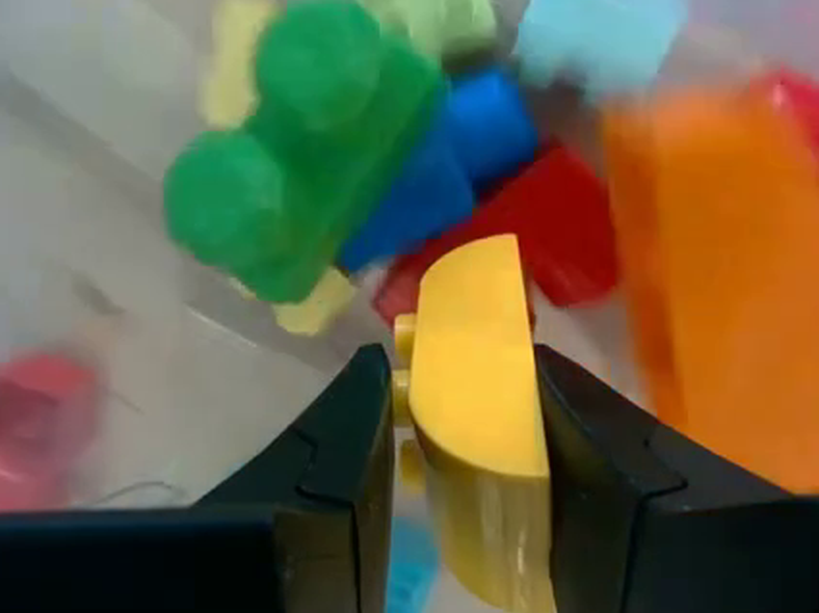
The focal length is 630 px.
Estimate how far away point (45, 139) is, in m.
0.20
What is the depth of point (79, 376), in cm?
21.4
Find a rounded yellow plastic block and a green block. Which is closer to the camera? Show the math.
Rounded yellow plastic block: at (476, 413), depth ≈ 8.9 cm
Green block: at (276, 184), depth ≈ 14.3 cm
Compare the depths: 8.9 < 14.3
Closer: rounded yellow plastic block
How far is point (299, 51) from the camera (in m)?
0.13
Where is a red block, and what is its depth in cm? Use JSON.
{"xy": [546, 209], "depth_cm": 15.8}
